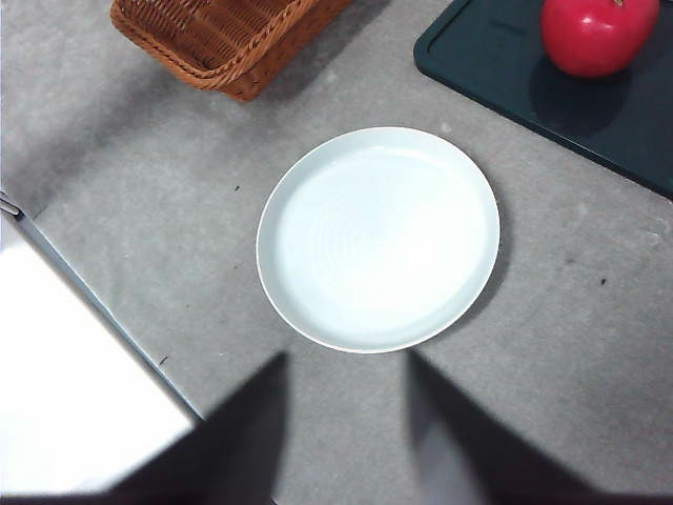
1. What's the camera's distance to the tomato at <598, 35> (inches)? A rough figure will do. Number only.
13
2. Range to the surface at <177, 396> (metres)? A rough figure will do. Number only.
0.37
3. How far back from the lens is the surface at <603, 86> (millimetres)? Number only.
370
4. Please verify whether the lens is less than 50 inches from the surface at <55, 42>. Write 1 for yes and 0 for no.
1
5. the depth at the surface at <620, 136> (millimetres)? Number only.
350
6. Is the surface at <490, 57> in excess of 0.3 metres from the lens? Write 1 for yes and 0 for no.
1
